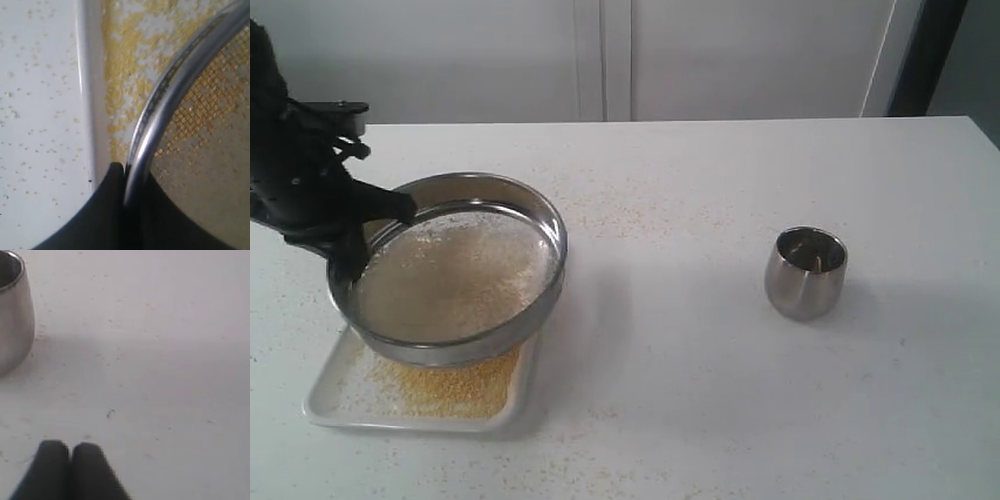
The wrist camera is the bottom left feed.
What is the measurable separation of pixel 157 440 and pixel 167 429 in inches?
0.49

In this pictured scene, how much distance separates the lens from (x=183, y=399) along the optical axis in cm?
37.8

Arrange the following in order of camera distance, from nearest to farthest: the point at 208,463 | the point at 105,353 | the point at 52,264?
1. the point at 208,463
2. the point at 105,353
3. the point at 52,264

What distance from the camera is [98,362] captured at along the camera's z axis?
40.6cm

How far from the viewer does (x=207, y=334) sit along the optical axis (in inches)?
17.20

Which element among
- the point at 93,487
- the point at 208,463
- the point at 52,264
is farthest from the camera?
the point at 52,264

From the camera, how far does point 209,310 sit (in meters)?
0.462

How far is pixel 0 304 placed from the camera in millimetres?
346

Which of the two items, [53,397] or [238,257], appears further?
[238,257]

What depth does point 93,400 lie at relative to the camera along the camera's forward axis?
1.229 ft

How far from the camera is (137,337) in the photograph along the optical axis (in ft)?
1.414

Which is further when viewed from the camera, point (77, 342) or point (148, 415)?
point (77, 342)

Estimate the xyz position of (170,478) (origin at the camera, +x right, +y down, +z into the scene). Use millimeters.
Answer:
(26, 61, 327)

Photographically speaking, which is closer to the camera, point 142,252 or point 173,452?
point 173,452

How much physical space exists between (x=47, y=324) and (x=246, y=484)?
206 millimetres

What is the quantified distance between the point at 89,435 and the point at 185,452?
6.1 cm

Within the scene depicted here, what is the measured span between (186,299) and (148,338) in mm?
68

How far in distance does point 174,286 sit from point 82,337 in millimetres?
113

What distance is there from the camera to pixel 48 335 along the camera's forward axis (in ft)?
1.411

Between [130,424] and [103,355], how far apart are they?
7.6cm

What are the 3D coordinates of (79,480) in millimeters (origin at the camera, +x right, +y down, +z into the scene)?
(-8, 19, 99)

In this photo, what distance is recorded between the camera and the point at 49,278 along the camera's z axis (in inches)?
19.58

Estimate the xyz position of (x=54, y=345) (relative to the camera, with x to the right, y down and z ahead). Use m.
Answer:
(-0.055, -0.024, 0.421)
